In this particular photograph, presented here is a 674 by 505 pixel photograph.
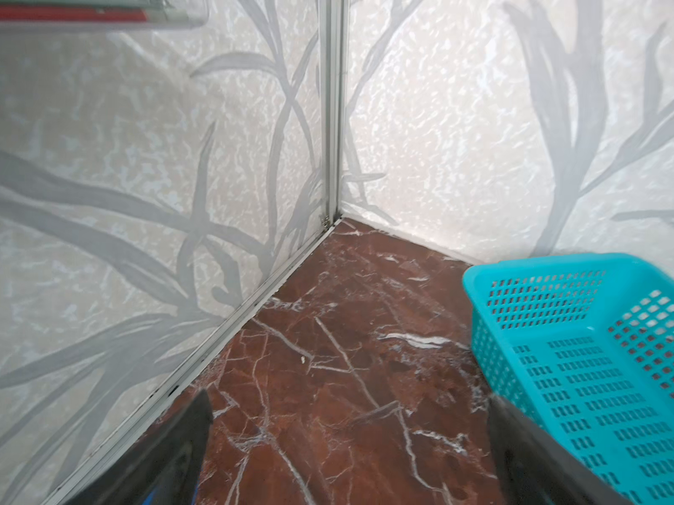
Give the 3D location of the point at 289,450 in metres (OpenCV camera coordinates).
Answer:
(-0.048, 0.189, 0.292)

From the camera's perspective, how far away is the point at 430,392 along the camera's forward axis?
0.34 m

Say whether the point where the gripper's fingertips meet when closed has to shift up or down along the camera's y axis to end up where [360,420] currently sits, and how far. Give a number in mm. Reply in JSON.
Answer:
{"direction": "down", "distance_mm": 123}

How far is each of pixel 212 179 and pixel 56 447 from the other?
0.998 ft

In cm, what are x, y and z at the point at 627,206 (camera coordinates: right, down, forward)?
(40.2, -6.0, 37.7)

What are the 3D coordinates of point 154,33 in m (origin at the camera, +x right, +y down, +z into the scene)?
(-0.159, -0.180, 0.254)

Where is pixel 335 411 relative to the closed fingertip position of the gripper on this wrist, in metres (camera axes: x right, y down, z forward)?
(-0.004, 0.116, 0.226)

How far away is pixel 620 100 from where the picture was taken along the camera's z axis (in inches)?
12.85

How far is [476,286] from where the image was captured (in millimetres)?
329

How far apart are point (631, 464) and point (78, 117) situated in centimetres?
59.6

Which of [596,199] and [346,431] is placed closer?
[346,431]

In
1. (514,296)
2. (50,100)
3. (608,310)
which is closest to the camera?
(50,100)

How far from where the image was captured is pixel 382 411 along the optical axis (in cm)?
31.9

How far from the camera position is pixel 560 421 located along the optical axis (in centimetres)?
31.1

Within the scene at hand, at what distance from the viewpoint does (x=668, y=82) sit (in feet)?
0.98

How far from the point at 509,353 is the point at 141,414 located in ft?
1.41

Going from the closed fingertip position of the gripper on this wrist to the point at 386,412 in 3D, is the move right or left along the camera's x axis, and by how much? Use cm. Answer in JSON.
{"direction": "right", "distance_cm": 5.4}

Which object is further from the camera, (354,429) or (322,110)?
(322,110)

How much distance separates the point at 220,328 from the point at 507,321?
1.375 ft

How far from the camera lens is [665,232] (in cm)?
36.9

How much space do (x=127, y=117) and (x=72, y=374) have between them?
0.24 metres

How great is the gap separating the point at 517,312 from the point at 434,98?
1.026 feet

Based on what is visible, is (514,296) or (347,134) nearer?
(514,296)

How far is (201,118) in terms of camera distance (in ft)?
1.04

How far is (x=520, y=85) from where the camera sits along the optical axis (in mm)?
366

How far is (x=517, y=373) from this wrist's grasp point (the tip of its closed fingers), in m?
0.22

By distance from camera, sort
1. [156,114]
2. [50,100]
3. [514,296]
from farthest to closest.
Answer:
[514,296] > [156,114] > [50,100]
